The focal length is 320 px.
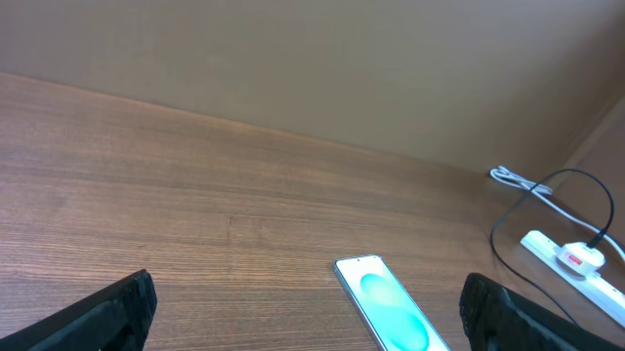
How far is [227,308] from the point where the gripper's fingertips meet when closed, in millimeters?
212

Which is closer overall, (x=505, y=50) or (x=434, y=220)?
(x=434, y=220)

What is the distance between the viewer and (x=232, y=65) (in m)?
0.55

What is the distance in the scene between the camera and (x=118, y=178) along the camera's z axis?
1.205ft

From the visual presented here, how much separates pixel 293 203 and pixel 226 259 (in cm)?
14.6

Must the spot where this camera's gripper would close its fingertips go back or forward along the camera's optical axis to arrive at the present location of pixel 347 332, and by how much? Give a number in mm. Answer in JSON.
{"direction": "forward", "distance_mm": 200}

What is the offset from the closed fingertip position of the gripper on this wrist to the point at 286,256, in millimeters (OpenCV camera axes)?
(-28, 56, 257)

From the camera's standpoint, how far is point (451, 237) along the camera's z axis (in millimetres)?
512

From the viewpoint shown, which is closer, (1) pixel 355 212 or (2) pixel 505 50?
(1) pixel 355 212

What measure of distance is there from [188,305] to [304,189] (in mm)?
254

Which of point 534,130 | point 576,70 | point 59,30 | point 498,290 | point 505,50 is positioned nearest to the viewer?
point 498,290

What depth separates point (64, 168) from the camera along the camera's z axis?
0.35m

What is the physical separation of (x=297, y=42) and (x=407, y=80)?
9.66 inches

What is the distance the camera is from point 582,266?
0.49 m

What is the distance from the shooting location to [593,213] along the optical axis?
32.17 inches

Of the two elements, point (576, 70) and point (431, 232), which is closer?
point (431, 232)

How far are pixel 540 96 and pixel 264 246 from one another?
773 millimetres

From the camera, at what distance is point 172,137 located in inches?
19.03

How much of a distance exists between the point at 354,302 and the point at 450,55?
54.7 centimetres

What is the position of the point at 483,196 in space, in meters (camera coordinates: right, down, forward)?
(0.393, 0.046, 0.722)

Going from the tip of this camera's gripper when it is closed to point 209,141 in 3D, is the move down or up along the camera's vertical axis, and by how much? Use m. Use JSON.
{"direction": "up", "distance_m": 0.090}

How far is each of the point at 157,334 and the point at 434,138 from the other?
27.23 inches

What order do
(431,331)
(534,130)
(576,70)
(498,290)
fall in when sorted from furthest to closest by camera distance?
(534,130) > (576,70) > (431,331) > (498,290)

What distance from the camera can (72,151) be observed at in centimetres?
38.1

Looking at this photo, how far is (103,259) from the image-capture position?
0.28 m

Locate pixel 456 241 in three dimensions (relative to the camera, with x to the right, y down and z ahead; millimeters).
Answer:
(232, 105, 508)

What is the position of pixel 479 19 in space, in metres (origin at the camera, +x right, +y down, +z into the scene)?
(0.325, -0.306, 0.613)
